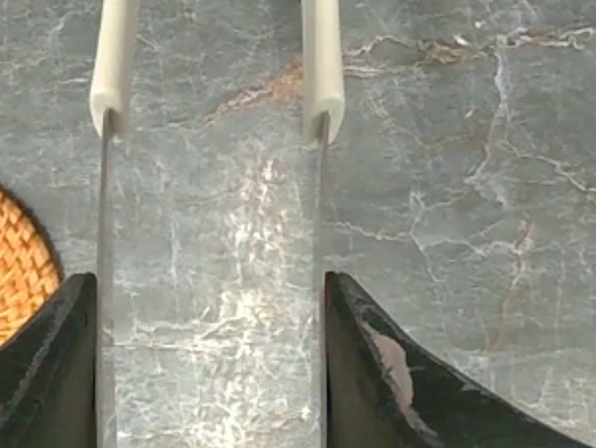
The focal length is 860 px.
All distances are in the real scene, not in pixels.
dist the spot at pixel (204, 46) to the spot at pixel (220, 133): 3 cm.
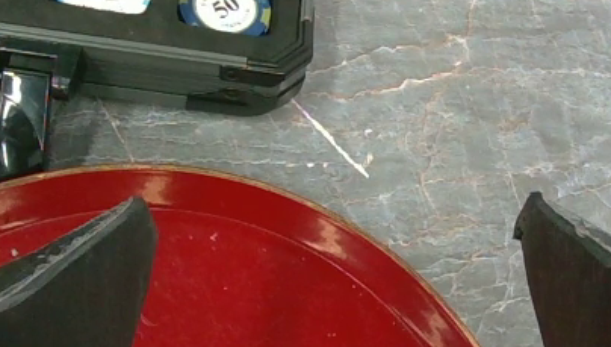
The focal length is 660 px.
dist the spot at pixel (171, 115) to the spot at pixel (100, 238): 19 cm.
